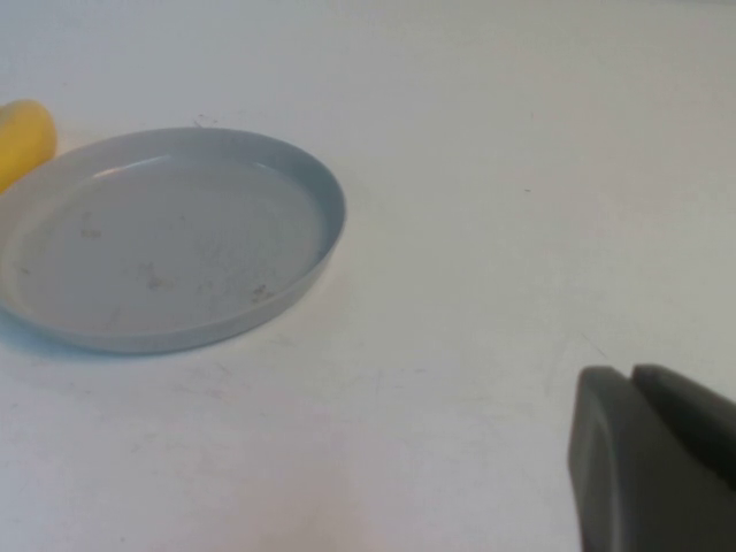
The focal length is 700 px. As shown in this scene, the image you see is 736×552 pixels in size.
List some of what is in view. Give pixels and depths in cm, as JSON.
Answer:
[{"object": "grey plate", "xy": [162, 242], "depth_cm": 37.6}]

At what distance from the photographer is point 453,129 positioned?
469mm

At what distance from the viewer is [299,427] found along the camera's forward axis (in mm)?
291

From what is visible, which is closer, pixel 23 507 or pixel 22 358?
pixel 23 507

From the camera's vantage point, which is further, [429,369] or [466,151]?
[466,151]

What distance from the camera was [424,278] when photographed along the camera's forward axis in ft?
1.176

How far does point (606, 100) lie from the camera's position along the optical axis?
1.629 ft

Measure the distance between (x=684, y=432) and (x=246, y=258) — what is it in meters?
0.294

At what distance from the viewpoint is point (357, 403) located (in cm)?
30.0

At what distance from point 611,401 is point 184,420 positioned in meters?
0.226

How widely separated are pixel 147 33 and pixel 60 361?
36.4cm

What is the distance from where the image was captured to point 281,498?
266 mm

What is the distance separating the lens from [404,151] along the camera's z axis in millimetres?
448

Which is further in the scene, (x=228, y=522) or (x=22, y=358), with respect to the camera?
(x=22, y=358)

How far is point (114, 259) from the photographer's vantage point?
366 mm

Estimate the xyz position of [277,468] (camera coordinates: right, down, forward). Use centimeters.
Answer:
(-3.5, 7.0, 27.6)

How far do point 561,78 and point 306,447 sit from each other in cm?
36.7

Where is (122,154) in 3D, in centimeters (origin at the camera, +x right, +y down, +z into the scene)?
(-14.7, -8.2, 42.4)
